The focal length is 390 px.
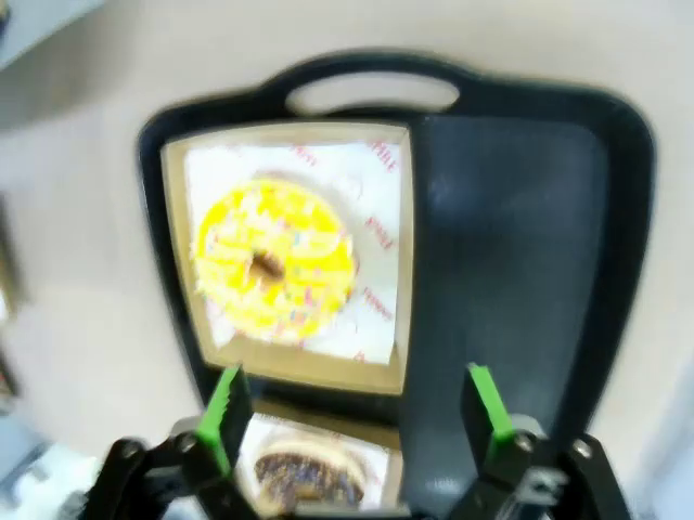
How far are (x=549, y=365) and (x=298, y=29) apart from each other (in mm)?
250

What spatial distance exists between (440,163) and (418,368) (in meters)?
0.131

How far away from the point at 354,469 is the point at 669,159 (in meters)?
0.293

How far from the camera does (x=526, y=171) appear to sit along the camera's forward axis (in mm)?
186

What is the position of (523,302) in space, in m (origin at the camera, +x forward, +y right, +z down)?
(0.213, 0.102, 0.019)

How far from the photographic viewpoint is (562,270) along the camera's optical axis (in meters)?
0.200

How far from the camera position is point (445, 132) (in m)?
0.189

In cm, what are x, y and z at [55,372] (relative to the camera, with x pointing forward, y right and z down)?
(41.1, -38.9, 13.7)

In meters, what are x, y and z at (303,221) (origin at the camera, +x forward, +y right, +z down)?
(0.193, -0.022, -0.024)

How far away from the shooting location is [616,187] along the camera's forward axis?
0.169 meters

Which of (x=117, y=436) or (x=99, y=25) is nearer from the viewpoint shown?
(x=99, y=25)

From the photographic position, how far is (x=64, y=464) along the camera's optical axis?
65.9 cm

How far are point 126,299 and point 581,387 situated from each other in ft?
1.168

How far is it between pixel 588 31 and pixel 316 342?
23.4 centimetres

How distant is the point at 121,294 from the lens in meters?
0.303

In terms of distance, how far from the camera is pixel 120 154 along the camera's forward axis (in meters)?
0.245

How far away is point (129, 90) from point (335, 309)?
20.4 centimetres

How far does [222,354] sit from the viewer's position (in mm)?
243

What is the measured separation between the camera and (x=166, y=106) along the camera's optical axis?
0.222 metres

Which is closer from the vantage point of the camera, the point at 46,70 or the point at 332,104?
the point at 332,104

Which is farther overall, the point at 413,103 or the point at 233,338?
the point at 233,338

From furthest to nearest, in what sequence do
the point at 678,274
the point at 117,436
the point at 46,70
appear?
the point at 117,436, the point at 46,70, the point at 678,274

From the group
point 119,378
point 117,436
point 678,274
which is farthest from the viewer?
point 117,436
